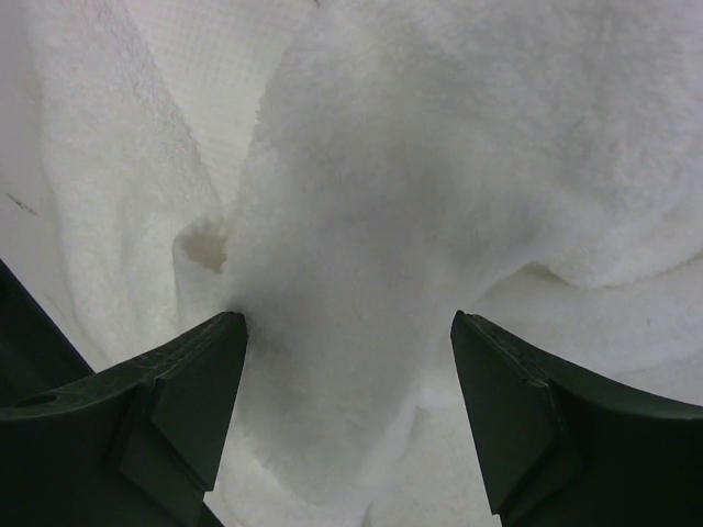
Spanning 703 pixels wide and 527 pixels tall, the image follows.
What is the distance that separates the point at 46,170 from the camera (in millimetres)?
213

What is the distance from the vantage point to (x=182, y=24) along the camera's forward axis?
17.8 cm

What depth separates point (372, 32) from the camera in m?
0.128

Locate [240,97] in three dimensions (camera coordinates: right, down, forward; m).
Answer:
(-0.047, -0.071, 0.187)

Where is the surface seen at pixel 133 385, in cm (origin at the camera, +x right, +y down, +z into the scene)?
(-4.1, 2.3, 8.1)

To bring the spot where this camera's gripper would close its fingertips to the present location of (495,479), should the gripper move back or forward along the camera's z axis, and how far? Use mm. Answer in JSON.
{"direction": "back", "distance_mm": 42}

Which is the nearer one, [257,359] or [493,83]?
[493,83]

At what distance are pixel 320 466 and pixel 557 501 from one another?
0.130 meters

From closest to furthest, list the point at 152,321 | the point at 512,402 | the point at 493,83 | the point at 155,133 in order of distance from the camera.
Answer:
the point at 512,402 → the point at 493,83 → the point at 155,133 → the point at 152,321

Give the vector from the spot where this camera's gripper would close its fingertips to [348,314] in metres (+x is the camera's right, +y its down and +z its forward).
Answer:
(0.003, 0.000, 0.007)

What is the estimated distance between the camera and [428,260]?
15.3 cm

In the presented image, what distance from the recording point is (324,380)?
0.550ft

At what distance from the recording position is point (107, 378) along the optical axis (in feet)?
0.285

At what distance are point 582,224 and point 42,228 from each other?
0.255 meters

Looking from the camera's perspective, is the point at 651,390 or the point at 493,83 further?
the point at 651,390

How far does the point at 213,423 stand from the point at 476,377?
0.074 metres

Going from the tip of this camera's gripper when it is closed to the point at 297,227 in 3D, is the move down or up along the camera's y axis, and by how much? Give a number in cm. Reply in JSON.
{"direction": "up", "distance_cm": 3.0}

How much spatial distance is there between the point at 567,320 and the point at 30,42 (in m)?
0.260

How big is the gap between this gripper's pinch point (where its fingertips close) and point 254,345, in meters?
0.037

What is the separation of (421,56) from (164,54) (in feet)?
0.387

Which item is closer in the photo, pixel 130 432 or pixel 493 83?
pixel 130 432

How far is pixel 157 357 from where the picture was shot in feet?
0.322

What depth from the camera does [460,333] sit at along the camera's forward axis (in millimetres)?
138

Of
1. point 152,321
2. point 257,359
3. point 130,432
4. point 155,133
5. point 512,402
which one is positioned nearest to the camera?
point 130,432

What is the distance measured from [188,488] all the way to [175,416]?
21 mm

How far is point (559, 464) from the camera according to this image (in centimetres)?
7.4

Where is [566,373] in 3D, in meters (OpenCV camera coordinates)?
(0.044, 0.023, 0.087)
